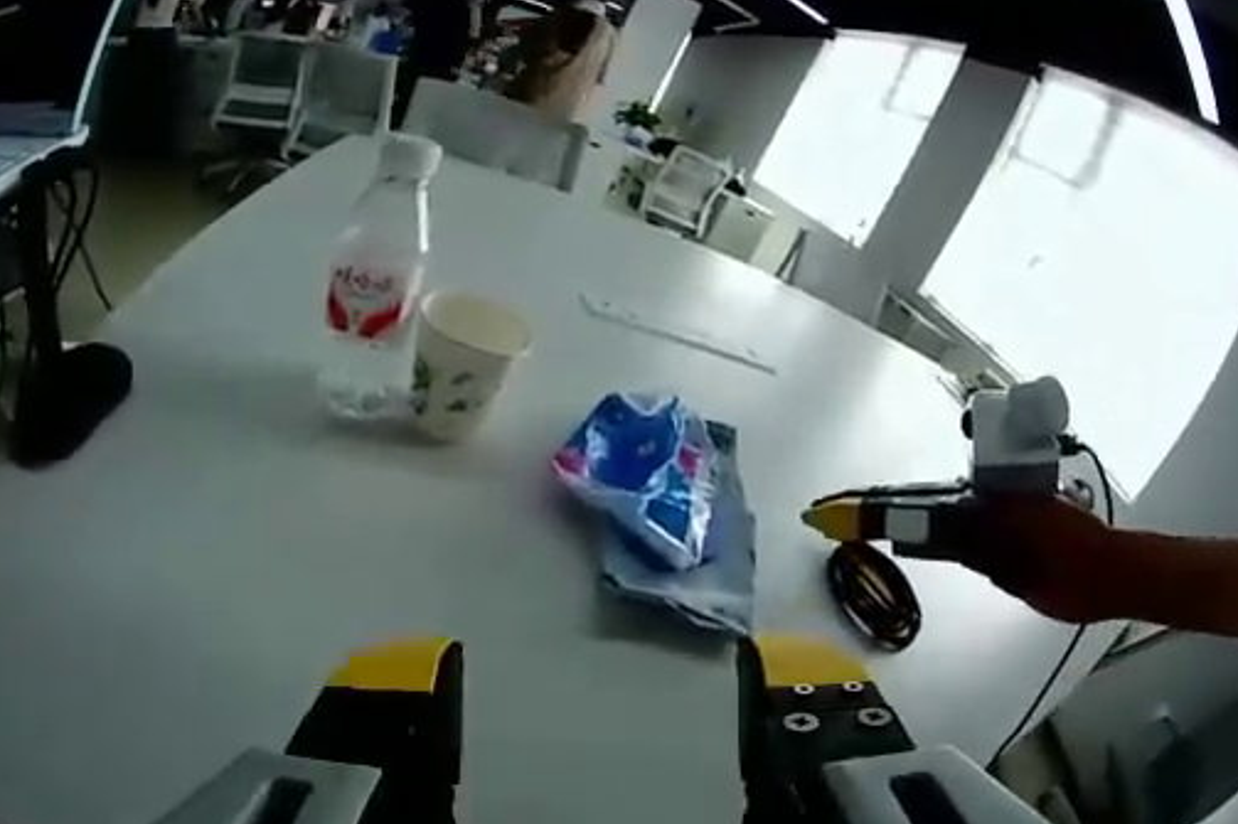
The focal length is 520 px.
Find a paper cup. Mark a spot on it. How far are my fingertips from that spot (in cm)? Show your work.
Where the fingertips would meet: at (591, 617), depth ≈ 12.4 cm
Paper cup: at (463, 362), depth ≈ 28.4 cm
Ahead = object depth - fingertip depth = 28.4 - 12.4 = 16.0 cm
Right of the fingertips ≈ -7.4 cm
Down from the fingertips ≈ -8.1 cm
Straight-line distance = sqrt(ahead^2 + right^2 + down^2) = sqrt(16.0^2 + (-7.4)^2 + (-8.1)^2) = 19.4 cm
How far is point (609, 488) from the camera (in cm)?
30.2
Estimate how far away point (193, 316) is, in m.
0.302
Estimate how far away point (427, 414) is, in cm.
31.1
